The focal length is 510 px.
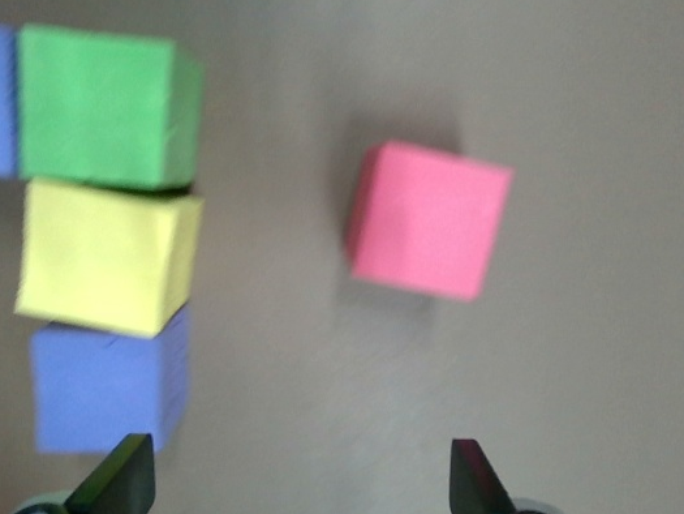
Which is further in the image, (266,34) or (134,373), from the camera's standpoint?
(266,34)

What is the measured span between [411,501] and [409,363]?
93mm

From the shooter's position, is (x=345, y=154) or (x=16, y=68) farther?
(x=345, y=154)

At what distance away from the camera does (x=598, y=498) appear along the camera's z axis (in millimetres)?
324

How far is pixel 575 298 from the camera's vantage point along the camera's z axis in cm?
29.9

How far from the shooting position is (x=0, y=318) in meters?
0.28

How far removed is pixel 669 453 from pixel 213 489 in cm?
29.1

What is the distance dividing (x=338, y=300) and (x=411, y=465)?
0.380 ft

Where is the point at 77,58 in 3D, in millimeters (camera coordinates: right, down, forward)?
(-107, -80, 204)

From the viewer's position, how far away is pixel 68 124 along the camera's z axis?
20.8 cm

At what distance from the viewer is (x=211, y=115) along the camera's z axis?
26.8 cm

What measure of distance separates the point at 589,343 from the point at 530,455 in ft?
0.26

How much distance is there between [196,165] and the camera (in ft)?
0.89

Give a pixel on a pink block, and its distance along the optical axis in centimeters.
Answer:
(425,218), 22.5 centimeters

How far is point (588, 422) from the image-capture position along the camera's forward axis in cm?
31.4

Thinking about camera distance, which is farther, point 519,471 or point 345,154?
point 519,471

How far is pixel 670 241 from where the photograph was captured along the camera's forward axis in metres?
0.30

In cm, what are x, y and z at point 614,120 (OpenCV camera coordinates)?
(15.1, -7.5, 28.2)
